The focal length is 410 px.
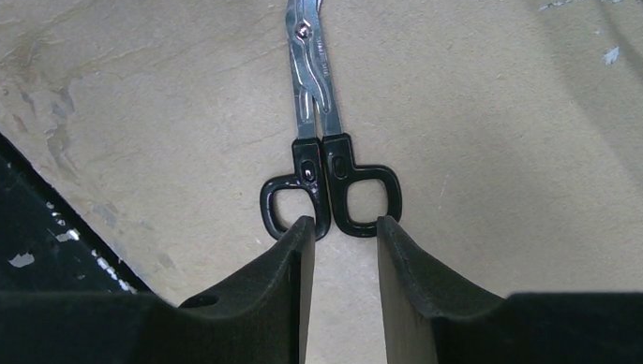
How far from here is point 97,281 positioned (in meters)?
0.210

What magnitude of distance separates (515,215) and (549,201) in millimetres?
15

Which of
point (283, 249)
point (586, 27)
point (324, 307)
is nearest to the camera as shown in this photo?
point (283, 249)

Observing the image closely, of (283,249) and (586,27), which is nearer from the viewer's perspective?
(283,249)

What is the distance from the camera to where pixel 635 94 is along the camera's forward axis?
154 mm

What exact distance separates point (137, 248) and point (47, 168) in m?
0.056

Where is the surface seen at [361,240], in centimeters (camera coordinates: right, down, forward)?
(1.9, 2.7, 18.8)

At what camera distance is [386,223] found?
0.132 meters

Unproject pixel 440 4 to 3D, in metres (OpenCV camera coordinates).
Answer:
(0.047, -0.070, 0.157)

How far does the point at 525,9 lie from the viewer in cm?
15.3

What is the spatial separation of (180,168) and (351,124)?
0.267 ft

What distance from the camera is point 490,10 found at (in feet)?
0.508

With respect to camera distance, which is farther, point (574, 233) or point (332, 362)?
point (332, 362)

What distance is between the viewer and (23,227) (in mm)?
208

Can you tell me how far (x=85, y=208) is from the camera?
0.670 feet

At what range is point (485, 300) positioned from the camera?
7.2 centimetres

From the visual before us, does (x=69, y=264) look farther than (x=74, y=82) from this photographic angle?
Yes

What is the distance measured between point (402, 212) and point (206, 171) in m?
0.091

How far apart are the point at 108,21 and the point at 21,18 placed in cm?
4.0

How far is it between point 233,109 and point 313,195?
5.1 centimetres

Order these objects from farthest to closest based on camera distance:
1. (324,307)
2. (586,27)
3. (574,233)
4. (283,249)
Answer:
(324,307)
(574,233)
(586,27)
(283,249)

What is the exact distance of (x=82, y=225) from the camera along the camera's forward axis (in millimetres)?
207

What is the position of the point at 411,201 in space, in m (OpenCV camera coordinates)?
(0.040, 0.009, 0.179)
